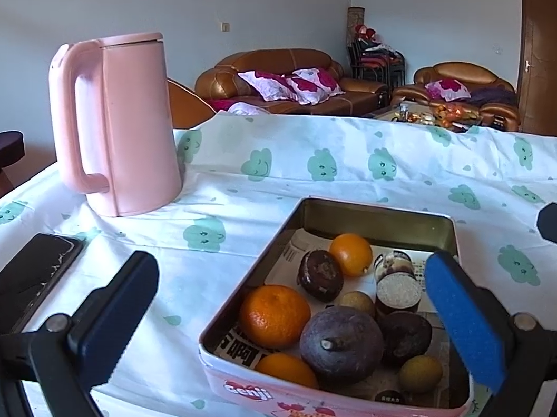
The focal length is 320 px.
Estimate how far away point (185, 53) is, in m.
2.56
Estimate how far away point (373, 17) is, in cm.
435.8
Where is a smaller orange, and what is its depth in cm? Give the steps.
Pixel: (351, 254)
Endpoints: (339, 234), (365, 274)
Span in the image = sqrt((365 - 339)^2 + (274 - 234)^2) = 48 px
Real span: about 4.1 cm
Depth = focal length * real span / span in the image = 320 * 4.1 / 48 = 27.3 cm
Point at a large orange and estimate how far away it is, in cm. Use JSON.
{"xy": [274, 316], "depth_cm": 18.3}
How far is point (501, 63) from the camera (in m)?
3.46
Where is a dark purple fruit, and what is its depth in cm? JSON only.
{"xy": [342, 345], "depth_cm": 15.1}
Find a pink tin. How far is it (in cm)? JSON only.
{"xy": [326, 416], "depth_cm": 12.6}
